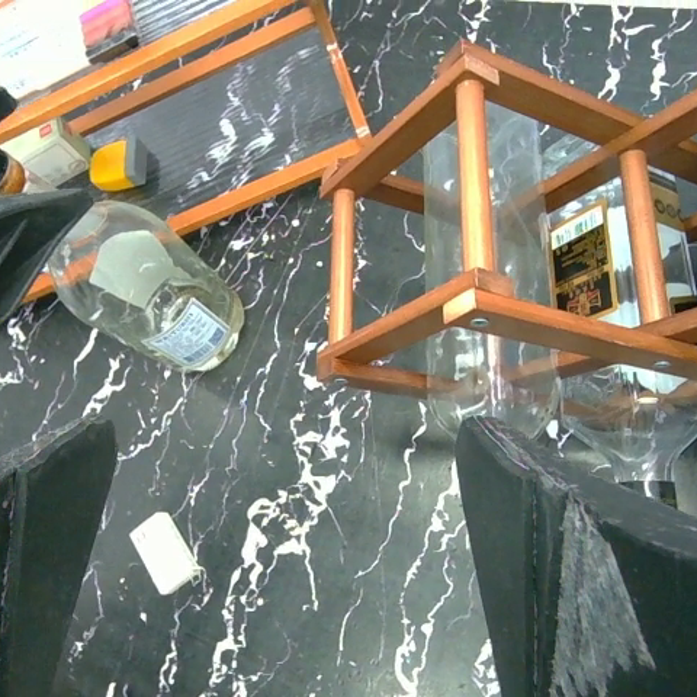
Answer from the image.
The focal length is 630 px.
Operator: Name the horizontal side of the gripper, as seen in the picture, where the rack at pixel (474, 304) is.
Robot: right
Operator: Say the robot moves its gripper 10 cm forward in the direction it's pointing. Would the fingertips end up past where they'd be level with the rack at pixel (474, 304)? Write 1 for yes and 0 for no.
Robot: 1
